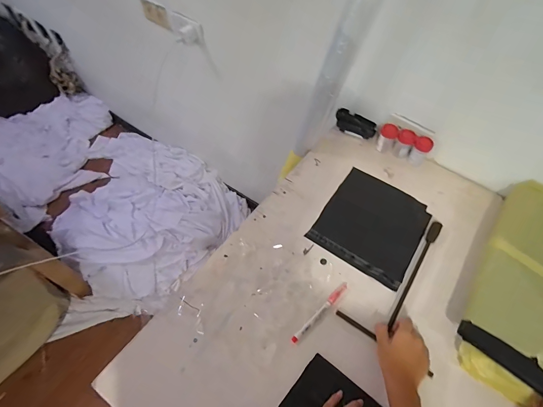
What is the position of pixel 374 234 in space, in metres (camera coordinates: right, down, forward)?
(0.252, 0.074, 0.718)

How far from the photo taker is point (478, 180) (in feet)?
2.27

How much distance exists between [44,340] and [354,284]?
4.274 ft

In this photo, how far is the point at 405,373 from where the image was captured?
44.6 cm

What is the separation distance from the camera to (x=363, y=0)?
498 mm

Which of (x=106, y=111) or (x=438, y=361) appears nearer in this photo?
(x=438, y=361)

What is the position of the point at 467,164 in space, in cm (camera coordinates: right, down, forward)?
(47.5, -9.5, 69.2)

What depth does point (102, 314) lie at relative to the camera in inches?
54.06

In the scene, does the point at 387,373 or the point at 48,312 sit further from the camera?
the point at 48,312

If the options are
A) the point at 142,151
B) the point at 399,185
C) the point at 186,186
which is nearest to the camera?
the point at 399,185

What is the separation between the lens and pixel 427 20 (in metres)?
0.57

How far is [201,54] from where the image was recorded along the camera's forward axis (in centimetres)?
163.1

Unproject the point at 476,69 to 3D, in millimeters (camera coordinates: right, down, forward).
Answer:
(436, -285, 604)

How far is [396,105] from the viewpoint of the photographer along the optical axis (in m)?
0.72

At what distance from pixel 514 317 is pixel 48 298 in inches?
59.75

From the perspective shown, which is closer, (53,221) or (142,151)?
(53,221)

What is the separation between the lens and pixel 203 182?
164.8 centimetres

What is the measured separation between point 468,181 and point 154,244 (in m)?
1.25

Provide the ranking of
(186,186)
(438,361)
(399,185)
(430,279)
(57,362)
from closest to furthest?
(438,361) < (430,279) < (399,185) < (57,362) < (186,186)

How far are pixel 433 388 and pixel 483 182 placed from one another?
47.9 cm

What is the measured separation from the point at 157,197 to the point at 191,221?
0.622 ft

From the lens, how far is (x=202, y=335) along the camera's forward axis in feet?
1.76

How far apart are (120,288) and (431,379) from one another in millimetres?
1296
